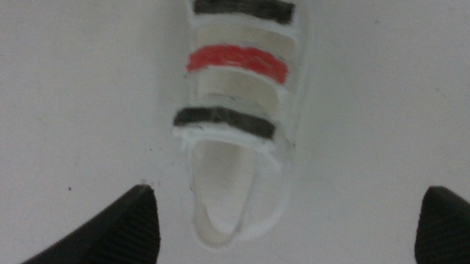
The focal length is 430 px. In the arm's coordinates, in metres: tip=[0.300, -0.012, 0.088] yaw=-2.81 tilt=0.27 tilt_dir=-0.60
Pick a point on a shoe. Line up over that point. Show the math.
Shoe: pixel (241, 89)
Where the gripper would land: (303, 156)
Gap right in the picture ≈ -0.020 m
Gap up in the picture ≈ 0.035 m
Picture right, in the arm's axes = (cos(yaw), sin(yaw)) = (cos(-2.81), sin(-2.81)) = (-0.946, -0.326)
Picture up, in the arm's axes = (-sin(yaw), cos(yaw)) = (0.326, -0.946)
Move = gap right × picture right + gap up × picture up = -0.020 × (-0.946, -0.326) + 0.035 × (0.326, -0.946) = (0.030, -0.027) m
Goal = tip + move = (0.300, -0.012) + (0.030, -0.027) = (0.330, -0.039) m
Length of the move = √(0.030² + (-0.027)²) = 0.040 m
Lined up before the move (within 0.02 m)? 0.040 ≥ 0.02, so no
